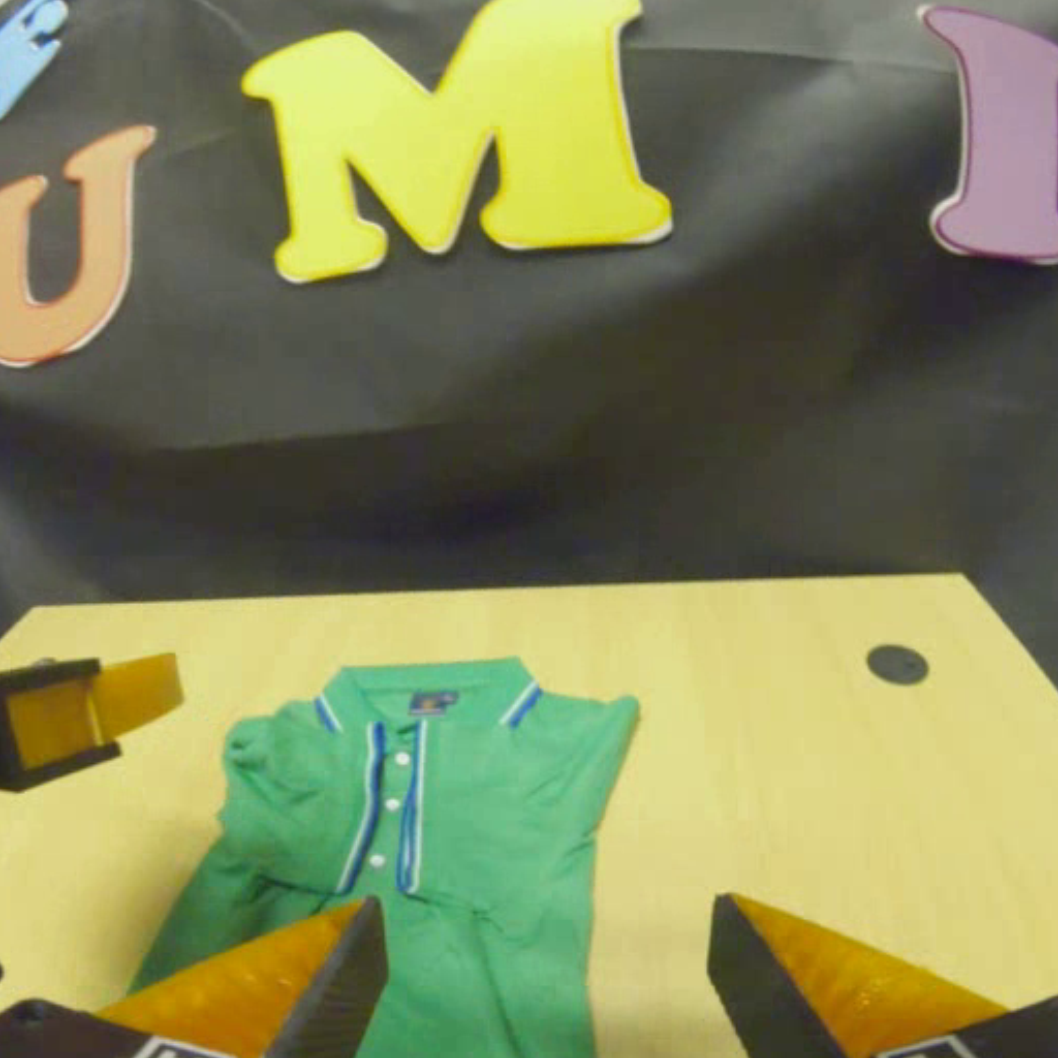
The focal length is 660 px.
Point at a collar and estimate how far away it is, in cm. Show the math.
Pixel: (488, 685)
Edges: (313, 701), (538, 691)
Size in pixels = sqrt((538 - 313)^2 + (701 - 691)^2) = 225 px
True size ≈ 17.8 cm
Distance = focal length * true size / size in pixels = 660 * 17.8 / 225 = 52.2 cm
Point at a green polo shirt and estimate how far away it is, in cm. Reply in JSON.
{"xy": [424, 778], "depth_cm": 42.6}
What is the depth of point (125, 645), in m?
0.596
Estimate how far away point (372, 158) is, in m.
0.404
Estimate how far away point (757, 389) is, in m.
0.512
